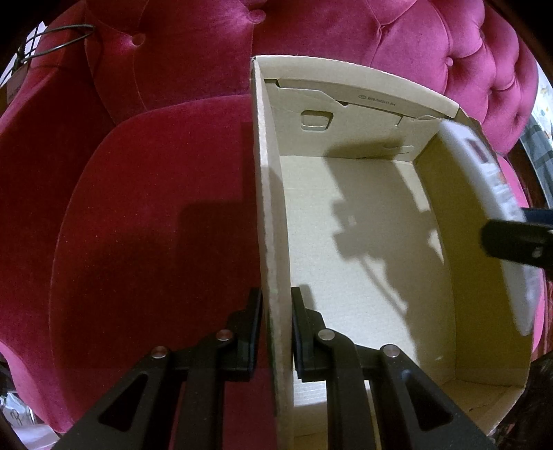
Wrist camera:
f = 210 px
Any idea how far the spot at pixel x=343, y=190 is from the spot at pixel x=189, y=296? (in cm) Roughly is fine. 18 centimeters
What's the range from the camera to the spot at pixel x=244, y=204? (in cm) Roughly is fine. 20 centimeters
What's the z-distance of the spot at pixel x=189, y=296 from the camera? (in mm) 168 millimeters
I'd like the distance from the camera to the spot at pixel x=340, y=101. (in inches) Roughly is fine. 6 inches
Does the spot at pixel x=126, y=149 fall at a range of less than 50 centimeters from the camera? yes
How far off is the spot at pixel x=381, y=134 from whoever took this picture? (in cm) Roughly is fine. 18 centimeters
